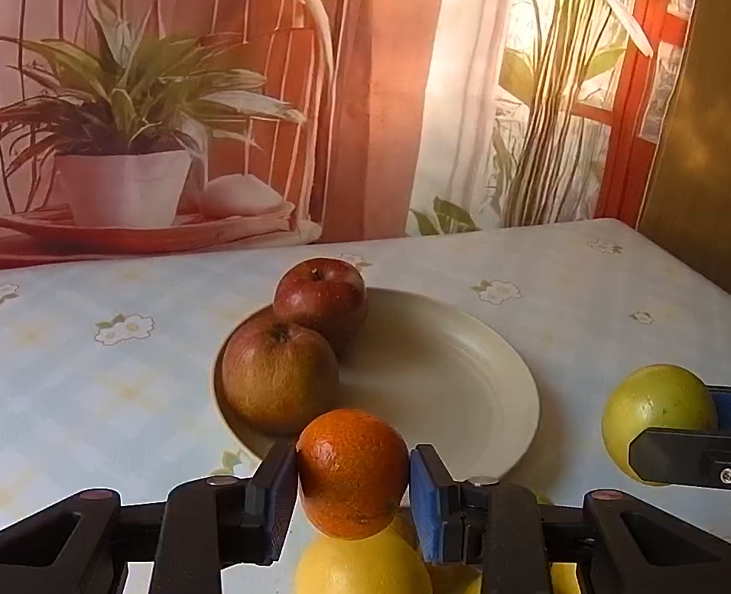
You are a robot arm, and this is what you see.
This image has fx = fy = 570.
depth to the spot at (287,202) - 61.3 centimetres
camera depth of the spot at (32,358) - 34.6 centimetres
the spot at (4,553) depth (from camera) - 7.0 centimetres
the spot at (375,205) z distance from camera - 66.5 centimetres
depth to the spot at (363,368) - 37.1 centimetres
